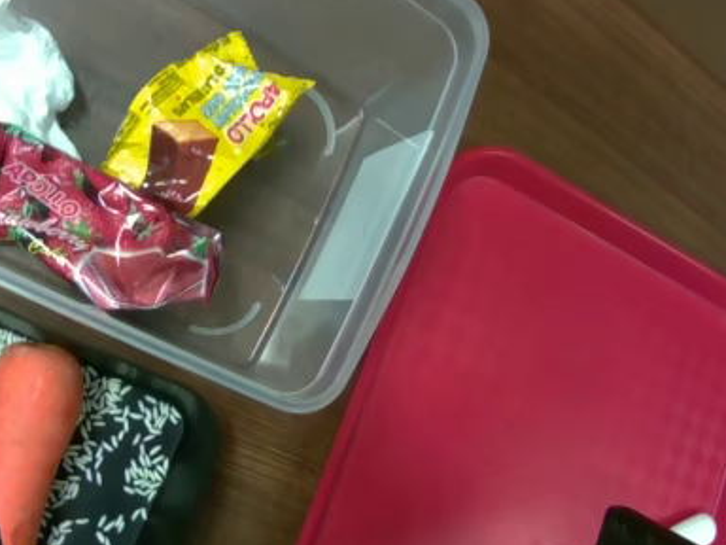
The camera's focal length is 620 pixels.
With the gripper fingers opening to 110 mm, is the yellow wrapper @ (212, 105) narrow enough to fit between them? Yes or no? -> Yes
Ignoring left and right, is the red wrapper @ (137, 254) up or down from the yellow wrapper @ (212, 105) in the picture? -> Down
